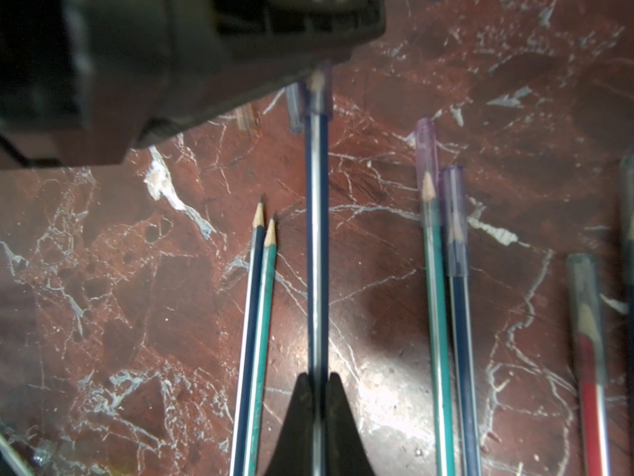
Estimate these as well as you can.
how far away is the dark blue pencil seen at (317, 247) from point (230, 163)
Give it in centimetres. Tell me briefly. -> Roughly 10.2 cm.
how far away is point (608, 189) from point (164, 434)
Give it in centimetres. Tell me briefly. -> Roughly 27.1 cm.
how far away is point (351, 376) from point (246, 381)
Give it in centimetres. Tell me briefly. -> Roughly 6.0 cm.
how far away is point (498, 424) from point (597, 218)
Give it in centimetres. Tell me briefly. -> Roughly 9.4 cm.
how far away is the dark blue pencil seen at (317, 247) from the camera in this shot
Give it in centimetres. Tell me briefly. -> About 8.9 cm from the camera.
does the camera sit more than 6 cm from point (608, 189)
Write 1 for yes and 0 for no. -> 1
